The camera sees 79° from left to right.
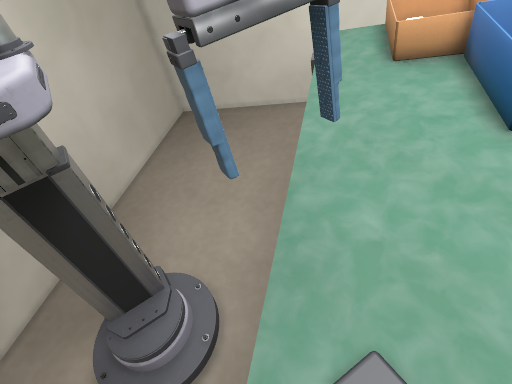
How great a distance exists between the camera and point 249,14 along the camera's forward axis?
237 mm

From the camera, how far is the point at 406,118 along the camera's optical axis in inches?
24.79

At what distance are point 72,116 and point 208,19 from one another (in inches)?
64.34

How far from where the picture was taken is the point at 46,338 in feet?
4.201

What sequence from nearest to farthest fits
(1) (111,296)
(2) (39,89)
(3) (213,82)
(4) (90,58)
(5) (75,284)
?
(2) (39,89) < (5) (75,284) < (1) (111,296) < (4) (90,58) < (3) (213,82)

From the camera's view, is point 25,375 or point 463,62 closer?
point 463,62

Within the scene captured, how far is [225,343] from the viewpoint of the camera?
1.115 m

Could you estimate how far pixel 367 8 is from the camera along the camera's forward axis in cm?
178.7

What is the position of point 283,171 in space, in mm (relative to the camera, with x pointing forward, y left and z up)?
(1750, -156, 117)

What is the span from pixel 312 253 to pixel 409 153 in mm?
273

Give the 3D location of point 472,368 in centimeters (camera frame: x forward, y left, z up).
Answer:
(30.7, -21.6, -17.6)

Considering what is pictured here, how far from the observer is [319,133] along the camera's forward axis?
0.654 metres

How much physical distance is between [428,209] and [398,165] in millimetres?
108

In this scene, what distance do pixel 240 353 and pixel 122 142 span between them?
1429mm

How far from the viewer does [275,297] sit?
404 millimetres

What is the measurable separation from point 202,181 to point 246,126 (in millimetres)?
597

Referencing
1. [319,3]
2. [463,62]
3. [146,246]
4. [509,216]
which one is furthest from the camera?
[146,246]

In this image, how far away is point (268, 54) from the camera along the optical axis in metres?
2.097

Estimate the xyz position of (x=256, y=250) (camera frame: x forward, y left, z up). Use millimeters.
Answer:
(1387, -2, -264)

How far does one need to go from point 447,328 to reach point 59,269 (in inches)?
37.52

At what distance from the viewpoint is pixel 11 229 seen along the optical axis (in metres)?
0.762

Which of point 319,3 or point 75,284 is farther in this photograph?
point 75,284

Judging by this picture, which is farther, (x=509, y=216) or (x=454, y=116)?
(x=454, y=116)
